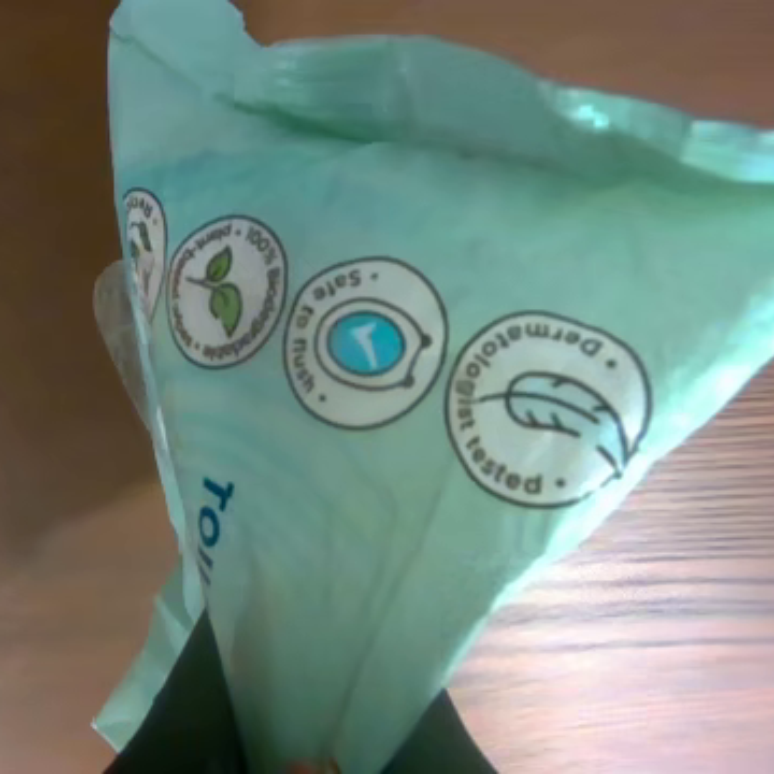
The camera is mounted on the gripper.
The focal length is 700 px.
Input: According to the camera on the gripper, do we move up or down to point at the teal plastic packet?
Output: Up.
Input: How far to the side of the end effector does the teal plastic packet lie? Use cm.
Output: Right by 2cm.
